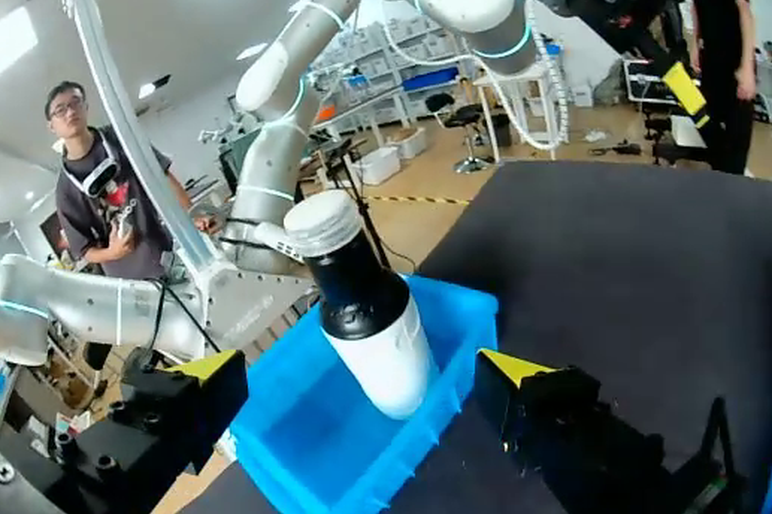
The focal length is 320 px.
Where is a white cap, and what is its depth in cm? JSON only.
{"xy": [323, 223], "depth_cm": 16.5}
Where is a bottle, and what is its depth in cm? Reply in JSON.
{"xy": [372, 327], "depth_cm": 19.0}
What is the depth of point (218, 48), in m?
3.735
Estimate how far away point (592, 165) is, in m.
0.458
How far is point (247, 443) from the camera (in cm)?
21.3
